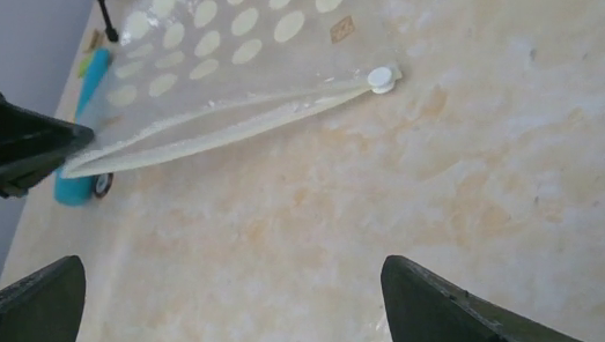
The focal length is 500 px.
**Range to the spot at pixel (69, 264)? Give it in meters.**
Estimated at 0.126 meters.

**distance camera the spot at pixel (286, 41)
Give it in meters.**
I'd estimate 0.438 meters.

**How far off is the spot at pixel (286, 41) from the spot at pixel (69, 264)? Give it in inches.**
The distance is about 13.5 inches.

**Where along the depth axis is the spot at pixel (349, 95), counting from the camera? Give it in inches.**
I'd estimate 14.4 inches.

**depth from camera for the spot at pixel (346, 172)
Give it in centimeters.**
Estimated at 34.6 centimeters.

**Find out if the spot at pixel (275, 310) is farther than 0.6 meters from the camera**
No

